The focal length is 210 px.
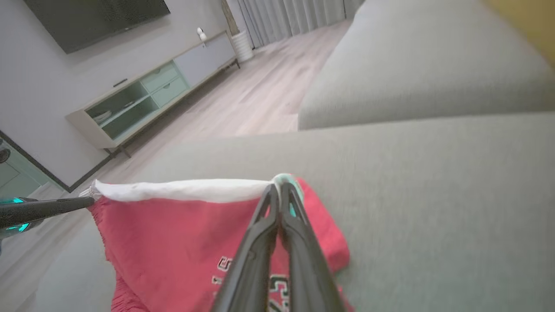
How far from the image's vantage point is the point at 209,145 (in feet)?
1.726

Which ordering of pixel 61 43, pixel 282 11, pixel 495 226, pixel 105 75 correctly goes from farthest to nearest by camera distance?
pixel 282 11 → pixel 105 75 → pixel 61 43 → pixel 495 226

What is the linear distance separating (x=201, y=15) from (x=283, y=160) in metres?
3.482

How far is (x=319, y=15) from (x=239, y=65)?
1.433 meters

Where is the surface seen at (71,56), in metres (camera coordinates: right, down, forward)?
(-1.760, -0.996, 1.735)

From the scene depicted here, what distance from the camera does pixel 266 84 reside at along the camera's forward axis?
6.669 ft

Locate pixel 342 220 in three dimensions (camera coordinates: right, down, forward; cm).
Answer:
(7.0, 5.1, 22.9)

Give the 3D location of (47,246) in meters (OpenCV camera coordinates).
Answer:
(-1.438, 0.459, 1.266)

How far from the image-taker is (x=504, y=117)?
26.8 centimetres

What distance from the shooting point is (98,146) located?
189.1 cm

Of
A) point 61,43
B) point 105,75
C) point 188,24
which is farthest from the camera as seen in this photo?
point 188,24

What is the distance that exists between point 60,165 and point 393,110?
242.2 centimetres

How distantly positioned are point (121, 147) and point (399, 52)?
2136 mm

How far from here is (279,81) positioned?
1967mm

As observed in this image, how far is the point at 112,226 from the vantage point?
0.682 ft

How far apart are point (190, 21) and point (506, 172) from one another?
3.499 metres

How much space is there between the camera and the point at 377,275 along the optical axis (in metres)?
0.181

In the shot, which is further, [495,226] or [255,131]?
[255,131]

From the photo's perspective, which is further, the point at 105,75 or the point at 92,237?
the point at 105,75

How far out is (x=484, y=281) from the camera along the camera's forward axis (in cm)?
15.1

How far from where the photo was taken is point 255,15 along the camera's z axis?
11.777 ft

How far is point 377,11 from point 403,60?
766 mm
